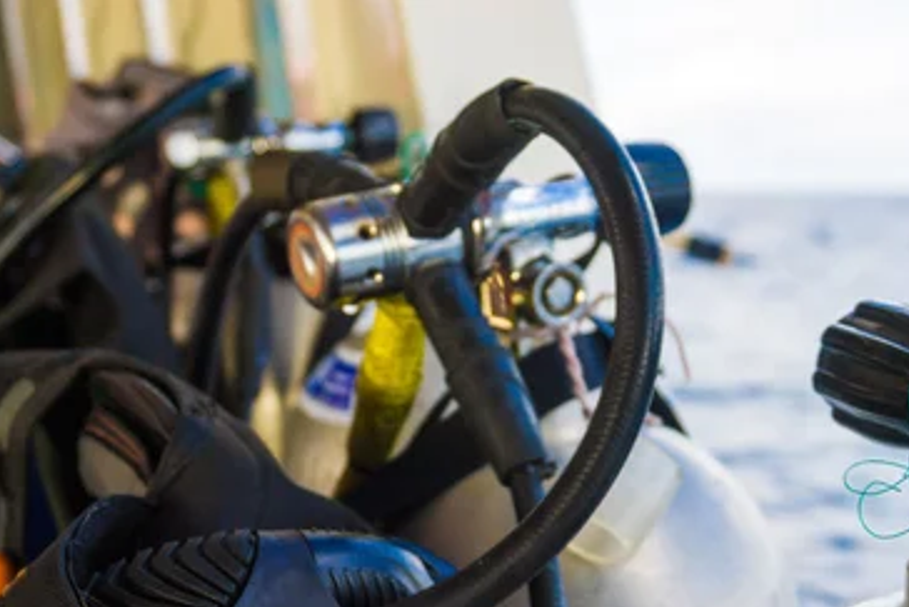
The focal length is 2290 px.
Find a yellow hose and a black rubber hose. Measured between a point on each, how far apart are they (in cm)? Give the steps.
Yellow hose: at (385, 388), depth ≈ 113.4 cm
Black rubber hose: at (608, 415), depth ≈ 90.0 cm
Gap in the image plane ≈ 9.4 cm
Depth gap = 113.4 - 90.0 = 23.4 cm
Straight-line distance = √(gap in the image plane² + depth gap²) = √(9.4² + 23.4²) = 25.2 cm
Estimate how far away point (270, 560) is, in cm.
92.1
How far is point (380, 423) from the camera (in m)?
1.148
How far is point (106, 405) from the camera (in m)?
1.097
